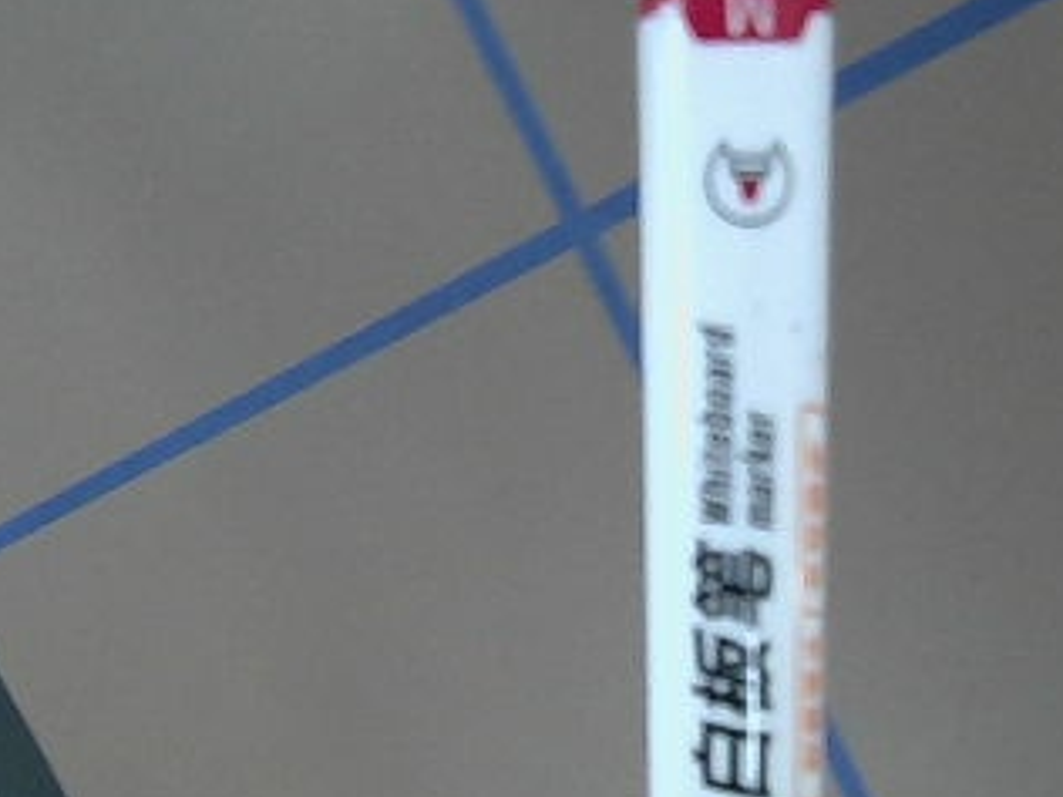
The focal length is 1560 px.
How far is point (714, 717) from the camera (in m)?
0.126
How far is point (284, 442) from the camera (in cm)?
61.2
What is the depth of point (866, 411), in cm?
49.7
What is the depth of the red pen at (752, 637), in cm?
12.5
